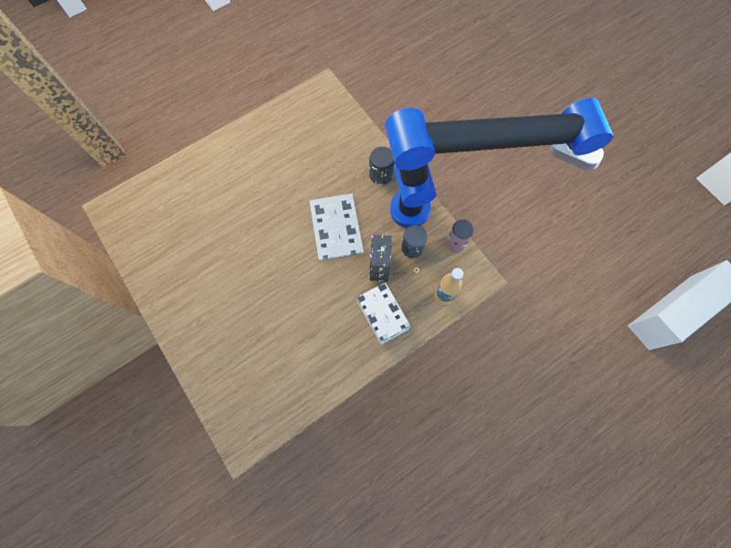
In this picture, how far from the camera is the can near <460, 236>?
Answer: approx. 1.37 m
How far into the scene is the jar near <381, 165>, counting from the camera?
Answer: approx. 1.46 m
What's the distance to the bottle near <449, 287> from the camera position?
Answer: approx. 1.28 m
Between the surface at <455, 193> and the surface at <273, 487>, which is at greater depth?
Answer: the surface at <455, 193>
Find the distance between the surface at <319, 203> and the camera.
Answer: approx. 1.53 m
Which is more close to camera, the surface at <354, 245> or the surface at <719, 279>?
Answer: the surface at <354, 245>
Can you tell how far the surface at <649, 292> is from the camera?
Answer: approx. 2.16 m
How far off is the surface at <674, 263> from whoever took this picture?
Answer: approx. 2.20 m
